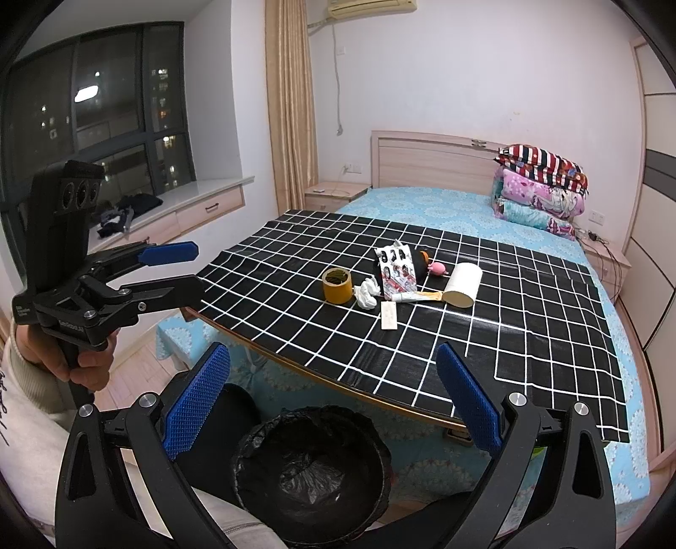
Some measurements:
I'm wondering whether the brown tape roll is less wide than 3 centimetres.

No

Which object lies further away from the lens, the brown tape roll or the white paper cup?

The brown tape roll

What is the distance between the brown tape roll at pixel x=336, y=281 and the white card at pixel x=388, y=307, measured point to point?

About 10.0 centimetres

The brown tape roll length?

About 6.3 centimetres

